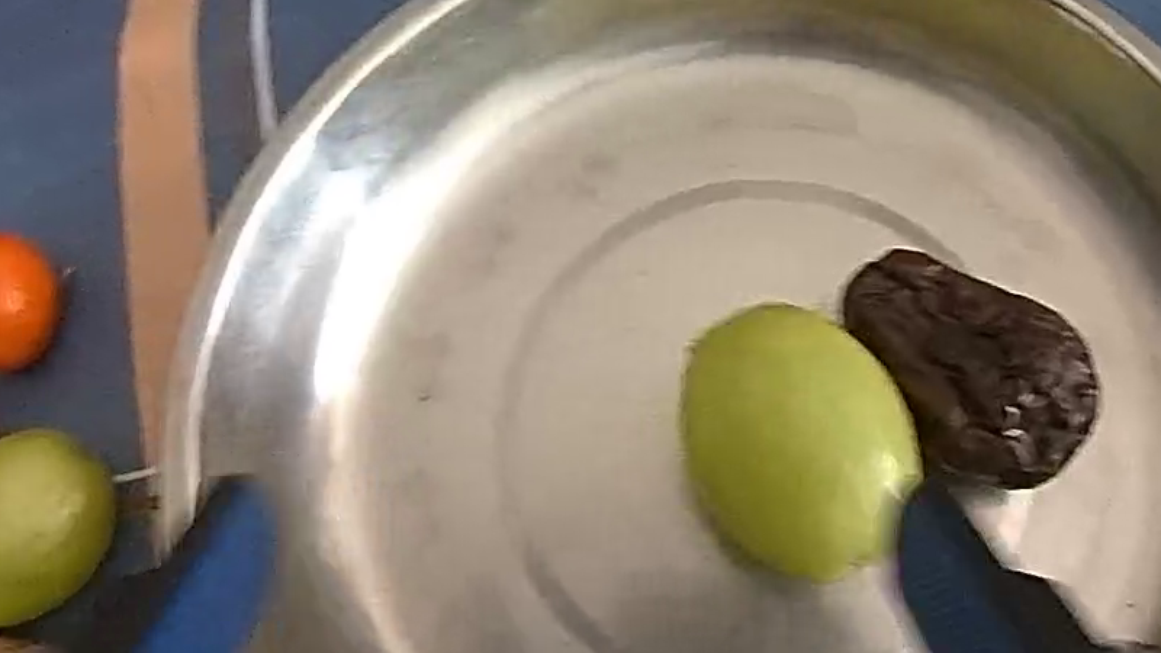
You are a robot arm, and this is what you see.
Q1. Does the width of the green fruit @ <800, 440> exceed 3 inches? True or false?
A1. false

